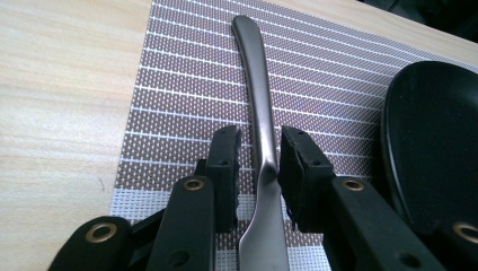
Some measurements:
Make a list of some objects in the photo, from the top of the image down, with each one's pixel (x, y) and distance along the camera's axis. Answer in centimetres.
woven striped placemat: [329, 81]; 17.0 cm
black plate: [430, 119]; 17.0 cm
silver metal butter knife: [262, 246]; 9.9 cm

